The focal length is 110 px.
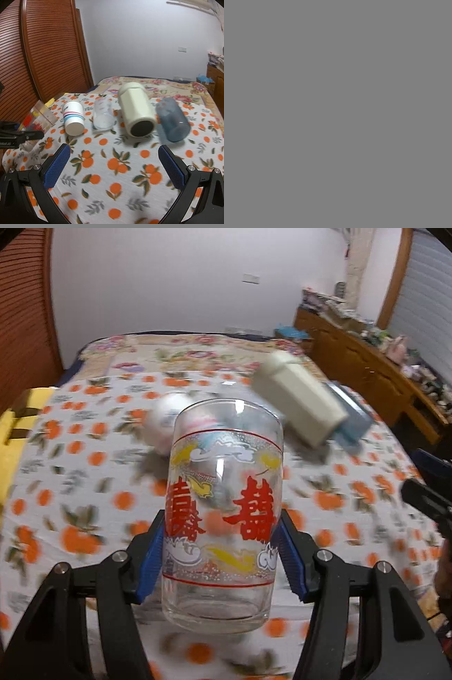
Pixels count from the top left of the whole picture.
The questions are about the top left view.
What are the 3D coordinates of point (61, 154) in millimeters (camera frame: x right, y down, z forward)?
(-49, 40, 88)

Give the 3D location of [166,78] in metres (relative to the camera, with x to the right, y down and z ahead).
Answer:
(1.097, -0.689, 1.864)

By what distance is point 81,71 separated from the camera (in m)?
1.231

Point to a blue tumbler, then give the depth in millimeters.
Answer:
(173, 119), 198 millimeters

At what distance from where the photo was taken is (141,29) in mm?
1464

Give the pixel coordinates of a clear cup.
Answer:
[103, 114]

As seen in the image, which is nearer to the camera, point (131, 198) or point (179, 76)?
point (131, 198)

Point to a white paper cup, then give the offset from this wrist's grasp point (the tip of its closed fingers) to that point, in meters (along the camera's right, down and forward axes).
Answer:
(74, 117), offset (-0.099, -0.026, 0.128)

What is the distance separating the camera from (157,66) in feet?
5.909

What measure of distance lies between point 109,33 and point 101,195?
2317 mm

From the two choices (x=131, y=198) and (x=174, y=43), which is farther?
(x=174, y=43)

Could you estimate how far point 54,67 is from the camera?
2.732 feet

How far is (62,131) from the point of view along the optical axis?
297 millimetres

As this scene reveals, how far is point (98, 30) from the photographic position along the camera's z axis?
5.623 ft

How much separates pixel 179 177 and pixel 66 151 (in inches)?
4.31

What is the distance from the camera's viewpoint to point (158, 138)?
0.764 feet

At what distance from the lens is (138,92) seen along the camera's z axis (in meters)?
0.260

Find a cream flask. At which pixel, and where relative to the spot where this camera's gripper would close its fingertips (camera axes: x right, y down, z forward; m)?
(137,112), offset (0.048, -0.039, 0.085)

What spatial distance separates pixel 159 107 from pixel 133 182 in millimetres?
184

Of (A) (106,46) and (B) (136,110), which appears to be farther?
(A) (106,46)

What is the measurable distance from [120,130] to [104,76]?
2.263 metres
